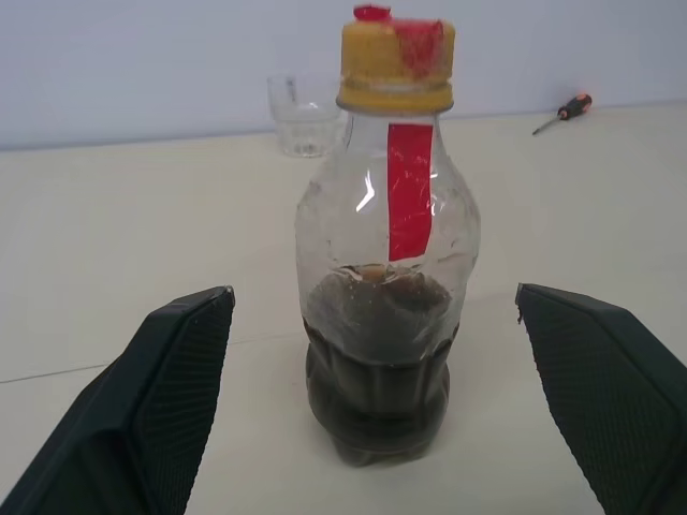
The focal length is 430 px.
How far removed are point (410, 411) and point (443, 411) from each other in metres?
0.026

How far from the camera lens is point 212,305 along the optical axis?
0.288 ft

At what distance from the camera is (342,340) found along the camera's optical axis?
0.486 ft

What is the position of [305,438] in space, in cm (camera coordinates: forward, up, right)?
(18.7, -7.9, -1.6)

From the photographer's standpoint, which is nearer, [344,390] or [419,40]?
[419,40]

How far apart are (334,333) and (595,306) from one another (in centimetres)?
8.8

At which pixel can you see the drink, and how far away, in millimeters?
(376, 366), 149 millimeters

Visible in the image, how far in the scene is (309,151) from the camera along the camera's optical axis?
46.0 cm

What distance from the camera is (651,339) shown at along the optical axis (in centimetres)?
6.9

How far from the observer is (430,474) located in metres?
0.173

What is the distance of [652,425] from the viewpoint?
61 millimetres

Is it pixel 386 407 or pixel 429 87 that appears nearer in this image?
pixel 429 87

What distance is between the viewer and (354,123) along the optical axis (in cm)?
11.2

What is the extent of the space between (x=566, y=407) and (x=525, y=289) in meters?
0.029

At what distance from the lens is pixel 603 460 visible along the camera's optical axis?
0.233 feet

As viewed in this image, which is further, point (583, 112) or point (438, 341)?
point (583, 112)

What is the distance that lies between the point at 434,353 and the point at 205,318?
0.096 m

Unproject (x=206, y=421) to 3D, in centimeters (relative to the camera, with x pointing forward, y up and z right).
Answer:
(8.1, -3.1, -2.6)
